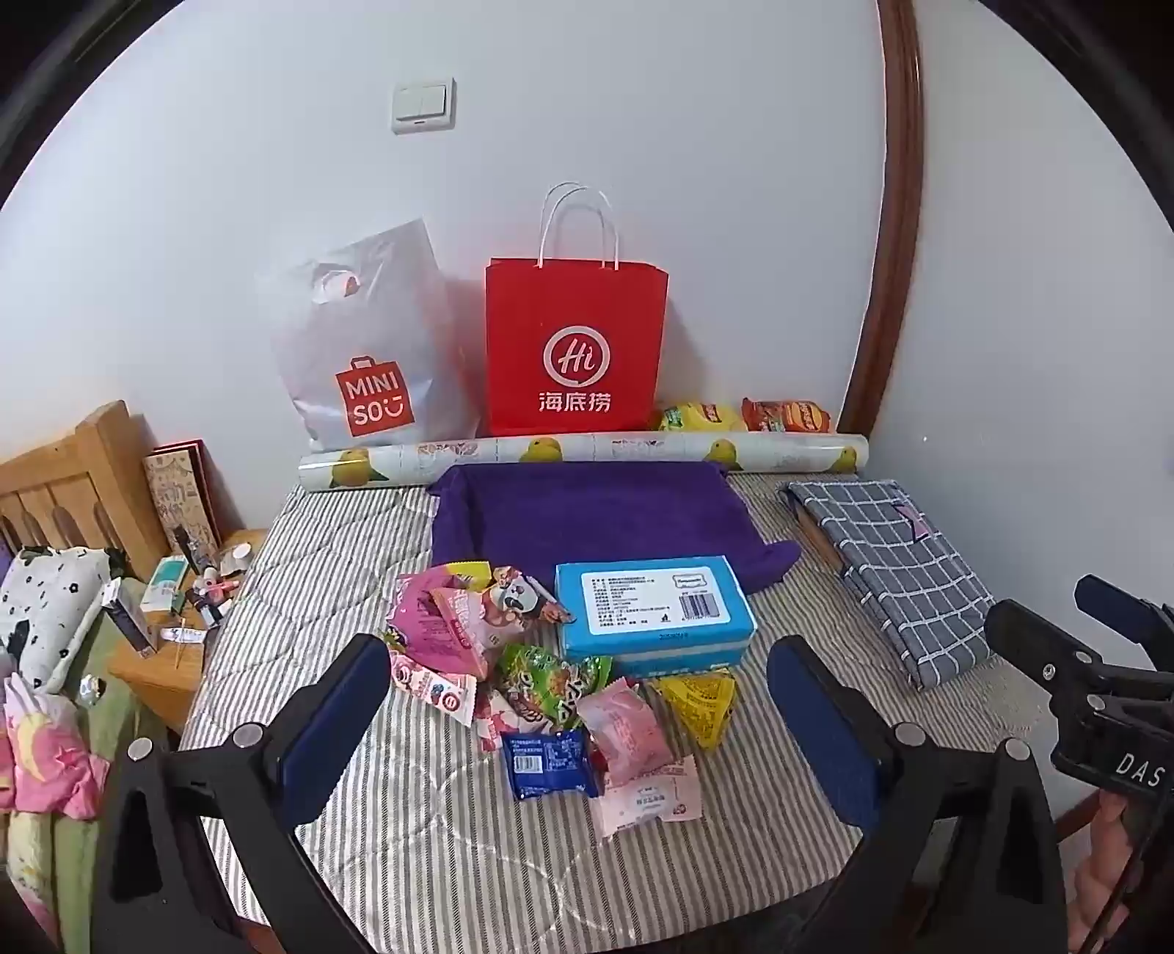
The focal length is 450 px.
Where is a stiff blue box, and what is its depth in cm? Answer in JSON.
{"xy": [662, 617], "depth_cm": 34.1}
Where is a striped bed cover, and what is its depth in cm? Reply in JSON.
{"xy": [422, 842], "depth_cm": 23.0}
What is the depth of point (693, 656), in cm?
34.7
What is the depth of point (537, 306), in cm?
50.6
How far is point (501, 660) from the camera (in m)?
0.317
